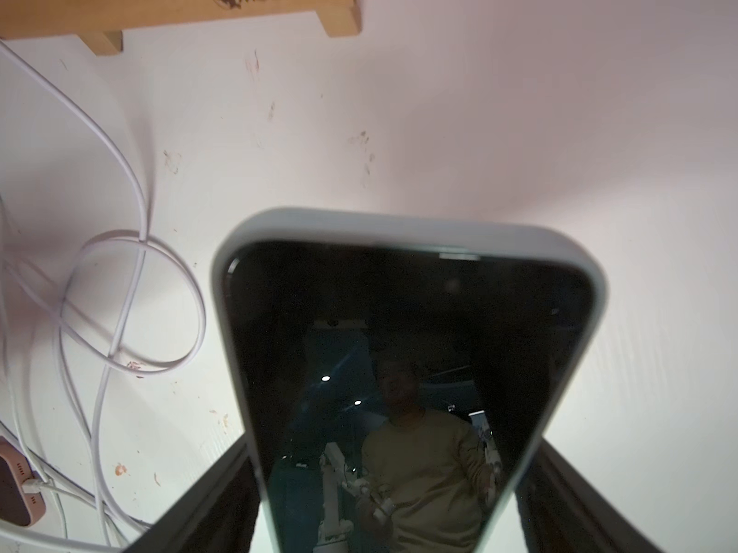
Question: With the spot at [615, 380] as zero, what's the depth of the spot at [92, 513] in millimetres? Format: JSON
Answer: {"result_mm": 113}

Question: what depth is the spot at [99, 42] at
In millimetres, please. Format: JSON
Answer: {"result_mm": 197}

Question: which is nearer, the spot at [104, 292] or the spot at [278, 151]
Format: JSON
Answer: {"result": "spot at [278, 151]"}

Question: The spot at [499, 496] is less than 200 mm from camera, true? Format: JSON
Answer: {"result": true}

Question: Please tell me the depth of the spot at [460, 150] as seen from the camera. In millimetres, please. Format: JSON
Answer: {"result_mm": 173}

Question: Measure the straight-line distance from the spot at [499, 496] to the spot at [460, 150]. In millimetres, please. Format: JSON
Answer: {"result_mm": 153}

